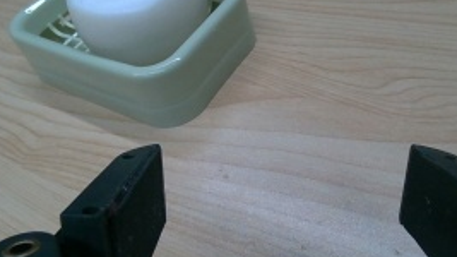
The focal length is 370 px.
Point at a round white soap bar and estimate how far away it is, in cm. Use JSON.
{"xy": [139, 5], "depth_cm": 16.1}
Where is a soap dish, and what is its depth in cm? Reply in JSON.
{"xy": [161, 93], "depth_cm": 16.8}
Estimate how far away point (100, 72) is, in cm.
17.3
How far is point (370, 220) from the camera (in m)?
0.142
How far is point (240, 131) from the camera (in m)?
0.177
